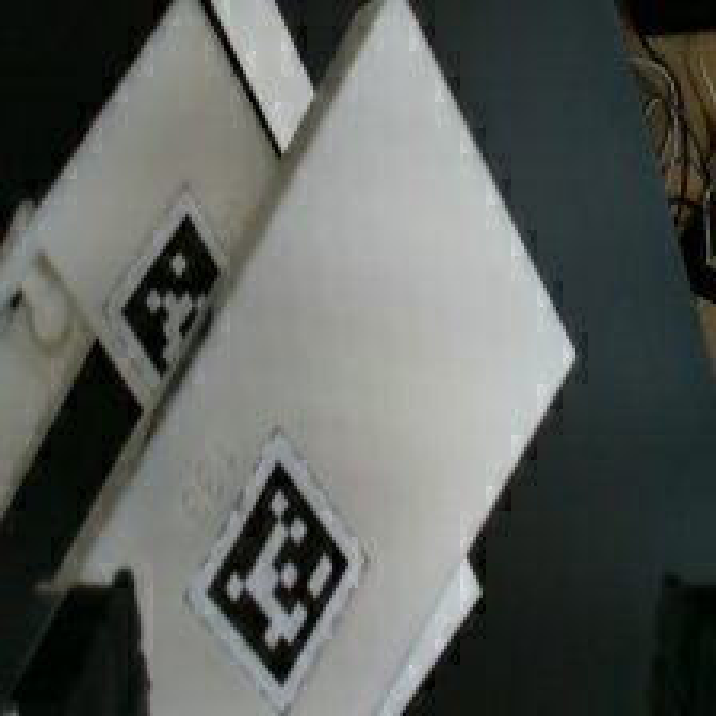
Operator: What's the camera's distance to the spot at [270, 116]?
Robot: 21.8 centimetres
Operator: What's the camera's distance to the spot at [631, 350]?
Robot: 31.1 centimetres
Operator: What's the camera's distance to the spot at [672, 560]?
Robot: 34.4 centimetres
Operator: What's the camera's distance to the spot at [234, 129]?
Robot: 11.3 centimetres
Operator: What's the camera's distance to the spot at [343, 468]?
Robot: 9.8 centimetres
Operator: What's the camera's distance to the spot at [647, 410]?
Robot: 32.1 centimetres
